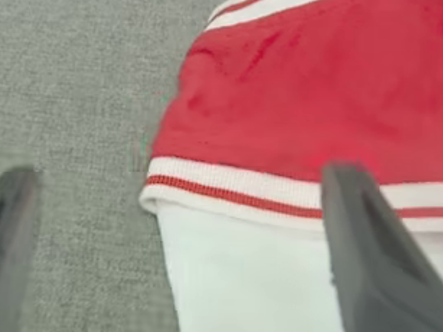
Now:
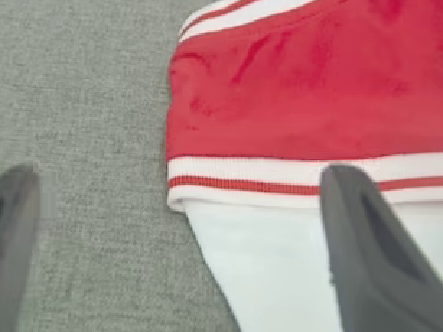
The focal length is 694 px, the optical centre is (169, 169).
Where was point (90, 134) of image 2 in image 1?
[107, 150]
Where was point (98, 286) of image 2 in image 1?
[117, 322]
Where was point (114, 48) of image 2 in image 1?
[133, 54]
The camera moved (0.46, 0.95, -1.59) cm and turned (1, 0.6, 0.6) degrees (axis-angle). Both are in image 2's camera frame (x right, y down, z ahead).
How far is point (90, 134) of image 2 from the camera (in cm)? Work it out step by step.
Match in image 1: (107, 150)
Lens distortion: small
With the camera's turn undone = (107, 150) rotated by (-1, -0.6, -0.6) degrees = (100, 163)
Parallax in y = 163 − 134 = 29 px
Pixels from centre = 163 − 169 = -6 px
Depth = (focal length × move down − pixels from centre × move ahead) ÷ parallax = (694 × 0.95 − (-6) × (-1.59)) ÷ 29 = (659.3 − 9.54) ÷ 29 = 649.76 ÷ 29 = 22.4 cm
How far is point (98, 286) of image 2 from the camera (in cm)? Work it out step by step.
Match in image 1: (117, 322)
Lens distortion: small
With the camera's turn undone = (117, 322) rotated by (-1, -0.6, -0.6) degrees = (111, 335)
Parallax in y = 335 − 286 = 49 px
Pixels from centre = 335 − 169 = 166 px
Depth = (focal length × move down − pixels from centre × move ahead) ÷ parallax = (694 × 0.95 − 166 × (-1.59)) ÷ 49 = (659.3 − (-263.94)) ÷ 49 = 923.24 ÷ 49 = 18.8 cm
